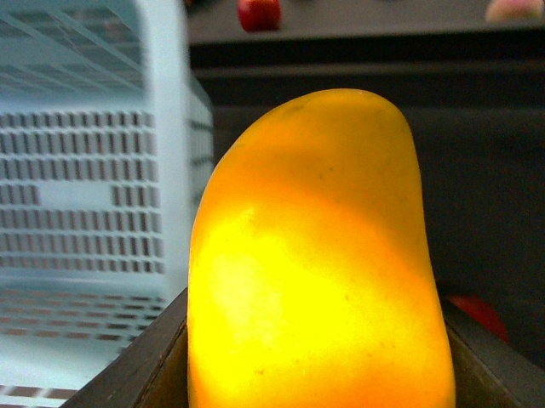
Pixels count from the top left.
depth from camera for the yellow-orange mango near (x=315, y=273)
Roughly 0.064m
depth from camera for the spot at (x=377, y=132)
Roughly 0.075m
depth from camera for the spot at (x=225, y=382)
Roughly 0.063m
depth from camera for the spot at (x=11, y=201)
Roughly 0.365m
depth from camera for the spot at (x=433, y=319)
Roughly 0.067m
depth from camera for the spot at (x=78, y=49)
Roughly 0.231m
